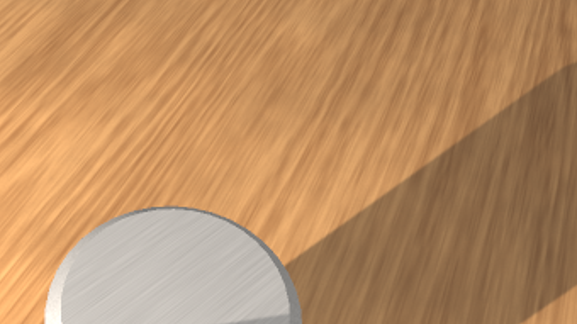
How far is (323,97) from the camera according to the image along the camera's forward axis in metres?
0.420

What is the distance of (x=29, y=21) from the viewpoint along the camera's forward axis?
1.368 ft

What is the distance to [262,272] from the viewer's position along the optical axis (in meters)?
0.189

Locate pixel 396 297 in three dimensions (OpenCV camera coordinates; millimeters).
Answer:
(49, 63, 339)

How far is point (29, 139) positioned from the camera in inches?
14.06

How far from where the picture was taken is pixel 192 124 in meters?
0.386

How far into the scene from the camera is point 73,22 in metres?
0.423

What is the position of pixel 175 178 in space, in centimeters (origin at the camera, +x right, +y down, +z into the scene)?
(-5.8, 0.9, 35.9)

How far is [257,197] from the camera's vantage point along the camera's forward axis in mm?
362

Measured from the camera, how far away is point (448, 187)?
1.284ft

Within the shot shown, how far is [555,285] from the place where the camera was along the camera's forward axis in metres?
0.362

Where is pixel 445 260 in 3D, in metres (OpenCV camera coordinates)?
(0.076, 0.048, 0.359)
